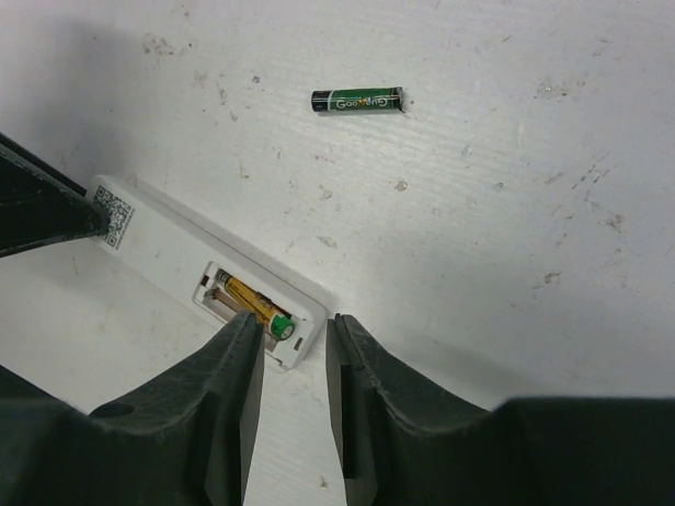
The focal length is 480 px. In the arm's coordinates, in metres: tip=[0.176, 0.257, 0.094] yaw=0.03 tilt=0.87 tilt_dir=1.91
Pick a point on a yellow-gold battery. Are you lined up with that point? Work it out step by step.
Yellow-gold battery: pixel (243, 292)
Spot straight below the gripper: (359, 289)
Gap right in the picture ≈ -0.052 m
Gap up in the picture ≈ -0.001 m
Picture right, in the arm's axes = (cos(yaw), sin(yaw)) = (cos(0.03), sin(0.03)) = (1.000, 0.030)
Picture up, in the arm's axes = (-sin(yaw), cos(yaw)) = (-0.030, 1.000)
Move = gap right × picture right + gap up × picture up = -0.052 × (1.000, 0.030) + (-0.001) × (-0.030, 1.000) = (-0.052, -0.003) m
New position = tip + move = (0.176, 0.257) + (-0.052, -0.003) = (0.124, 0.254) m
Length of the move = √((-0.052)² + (-0.003)²) = 0.052 m
Lined up (within 0.02 m)? 0.052 ≥ 0.02, so no
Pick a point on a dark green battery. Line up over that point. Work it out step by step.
Dark green battery: pixel (366, 99)
Spot straight below the gripper: (359, 289)
Gap right in the picture ≈ 0.005 m
Gap up in the picture ≈ 0.089 m
Picture right, in the arm's axes = (cos(yaw), sin(yaw)) = (cos(0.03), sin(0.03)) = (1.000, 0.030)
Picture up, in the arm's axes = (-sin(yaw), cos(yaw)) = (-0.030, 1.000)
Move = gap right × picture right + gap up × picture up = 0.005 × (1.000, 0.030) + 0.089 × (-0.030, 1.000) = (0.002, 0.089) m
New position = tip + move = (0.176, 0.257) + (0.002, 0.089) = (0.178, 0.346) m
Length of the move = √(0.002² + 0.089²) = 0.089 m
Already lined up (within 0.02 m)? 0.089 ≥ 0.02, so no
